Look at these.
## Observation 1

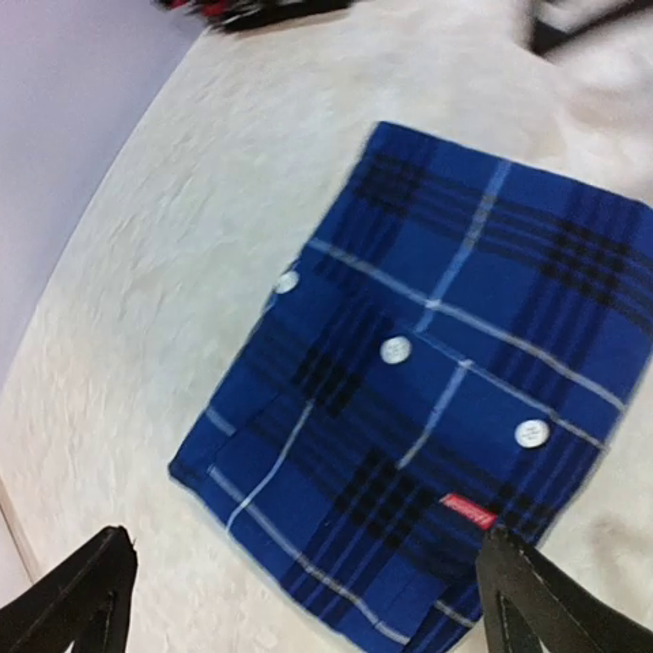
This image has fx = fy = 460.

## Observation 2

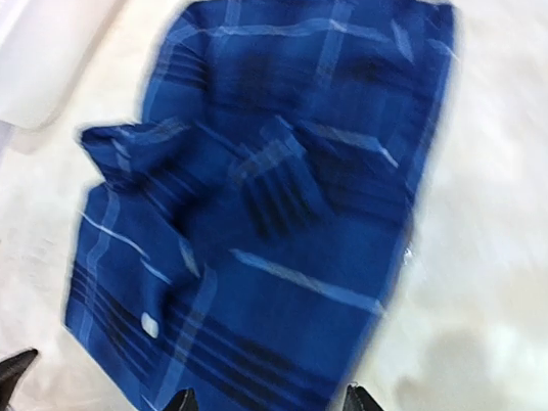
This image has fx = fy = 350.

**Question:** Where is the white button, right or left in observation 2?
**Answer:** left

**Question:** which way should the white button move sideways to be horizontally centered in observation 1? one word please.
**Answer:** left

